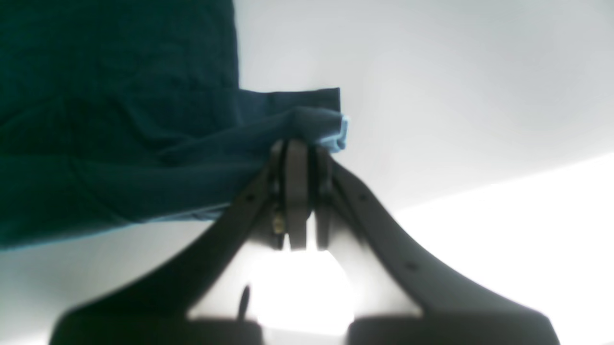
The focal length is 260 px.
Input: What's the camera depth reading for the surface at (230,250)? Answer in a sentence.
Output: The scene depth at the surface at (230,250) is 2.4 inches.
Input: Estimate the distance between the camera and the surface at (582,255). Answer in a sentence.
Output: Seen from the camera, the surface at (582,255) lies at a depth of 6.8 inches.
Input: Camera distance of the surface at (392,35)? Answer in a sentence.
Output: The distance from the camera to the surface at (392,35) is 7.9 inches.
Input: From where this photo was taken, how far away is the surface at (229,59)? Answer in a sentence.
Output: The distance between the lens and the surface at (229,59) is 6.9 inches.
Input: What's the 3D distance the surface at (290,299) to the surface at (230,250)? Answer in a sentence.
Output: The 3D distance between the surface at (290,299) and the surface at (230,250) comes to 4.8 inches.
